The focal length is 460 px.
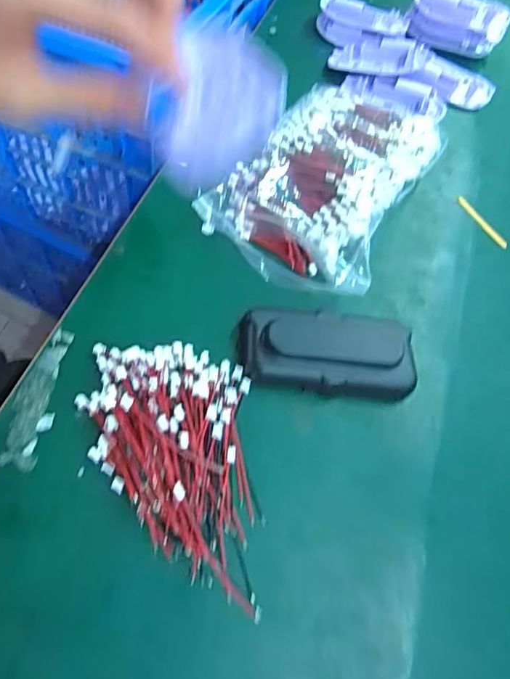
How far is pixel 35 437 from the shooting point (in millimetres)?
291

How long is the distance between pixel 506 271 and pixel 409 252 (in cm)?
7.1

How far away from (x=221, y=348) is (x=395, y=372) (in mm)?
108

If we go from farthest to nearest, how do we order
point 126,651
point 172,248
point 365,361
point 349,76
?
point 349,76 > point 172,248 > point 365,361 > point 126,651

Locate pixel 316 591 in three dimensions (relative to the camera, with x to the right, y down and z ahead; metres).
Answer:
(0.025, 0.121, 0.293)

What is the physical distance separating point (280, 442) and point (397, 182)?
218mm

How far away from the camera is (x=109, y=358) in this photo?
30.7 cm

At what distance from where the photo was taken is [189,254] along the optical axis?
14.04 inches

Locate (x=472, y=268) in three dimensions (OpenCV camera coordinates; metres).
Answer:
(0.160, -0.062, 0.387)

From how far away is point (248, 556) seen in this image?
11.44 inches

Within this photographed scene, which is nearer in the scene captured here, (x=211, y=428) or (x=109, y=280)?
(x=211, y=428)

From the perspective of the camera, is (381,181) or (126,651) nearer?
(126,651)

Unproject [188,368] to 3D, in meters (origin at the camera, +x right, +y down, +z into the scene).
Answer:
(-0.046, 0.015, 0.315)

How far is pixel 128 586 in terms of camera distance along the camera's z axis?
10.87 inches

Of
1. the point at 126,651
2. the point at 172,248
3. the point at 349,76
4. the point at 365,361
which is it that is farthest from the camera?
the point at 349,76

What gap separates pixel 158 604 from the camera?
277 mm

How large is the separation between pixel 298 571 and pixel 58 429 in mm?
154

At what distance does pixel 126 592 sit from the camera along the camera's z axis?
27.5 centimetres

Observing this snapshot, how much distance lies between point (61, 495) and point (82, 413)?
4.5 centimetres

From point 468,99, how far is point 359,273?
10.13 inches

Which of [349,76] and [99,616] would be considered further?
[349,76]

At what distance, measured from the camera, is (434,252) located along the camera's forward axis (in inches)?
15.22

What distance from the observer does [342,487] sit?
0.32 meters
